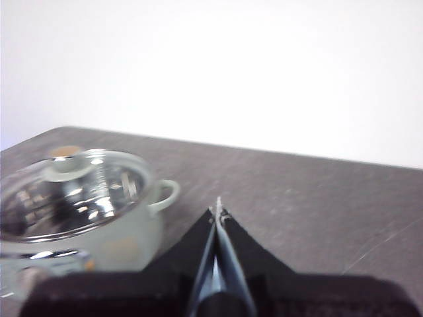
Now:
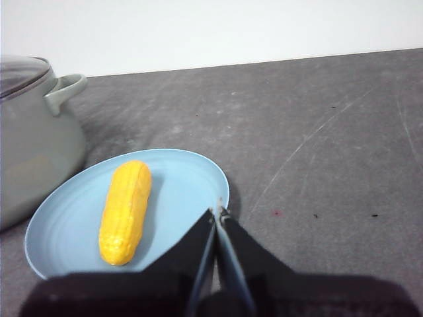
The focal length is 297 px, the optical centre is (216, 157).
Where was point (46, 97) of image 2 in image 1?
[149, 206]
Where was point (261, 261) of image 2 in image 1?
on the gripper
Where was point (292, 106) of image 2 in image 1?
[339, 222]
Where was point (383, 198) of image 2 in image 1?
out of view
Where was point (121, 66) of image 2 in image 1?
[193, 136]
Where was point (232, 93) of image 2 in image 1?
[287, 191]
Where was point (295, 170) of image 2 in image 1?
hidden
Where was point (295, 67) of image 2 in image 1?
[348, 172]
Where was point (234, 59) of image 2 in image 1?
[293, 149]
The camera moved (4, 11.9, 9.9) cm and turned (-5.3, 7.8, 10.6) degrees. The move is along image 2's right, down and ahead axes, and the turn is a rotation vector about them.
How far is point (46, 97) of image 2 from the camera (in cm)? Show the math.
Match in image 1: (149, 206)
Lens distortion: small
Corrected for the turn = (149, 206) rotated by (5.3, -7.8, -10.6) degrees = (114, 195)
Parallax in y = 195 − 97 = 98 px
Pixels from centre = 195 − 157 = 38 px
Depth = (focal length × move down − pixels from centre × move ahead) / parallax = (297 × 11.9 − 38 × 9.9) / 98 = (3534.3 − 376.2) / 98 = 3158.1 / 98 = 32.2 cm
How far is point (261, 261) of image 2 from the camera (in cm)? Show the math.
Match in image 1: it moves with the camera, so can't triangulate
Depth by eye ≈ 8.5 cm
